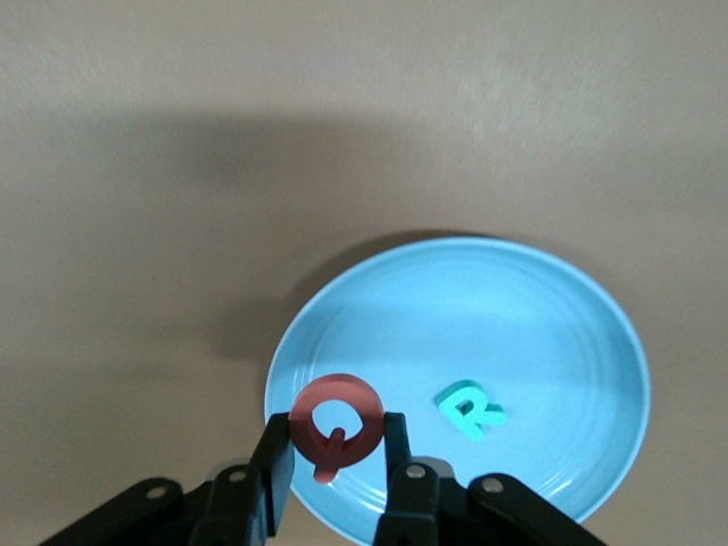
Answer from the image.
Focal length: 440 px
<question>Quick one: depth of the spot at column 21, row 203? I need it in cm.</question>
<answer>22.4</answer>
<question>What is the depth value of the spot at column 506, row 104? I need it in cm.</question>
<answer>20.1</answer>
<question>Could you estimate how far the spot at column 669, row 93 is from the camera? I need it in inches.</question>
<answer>7.8</answer>
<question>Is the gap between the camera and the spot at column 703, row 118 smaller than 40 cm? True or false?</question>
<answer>True.</answer>
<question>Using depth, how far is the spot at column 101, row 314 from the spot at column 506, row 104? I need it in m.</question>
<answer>0.237</answer>
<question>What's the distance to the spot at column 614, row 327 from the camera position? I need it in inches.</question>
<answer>8.2</answer>
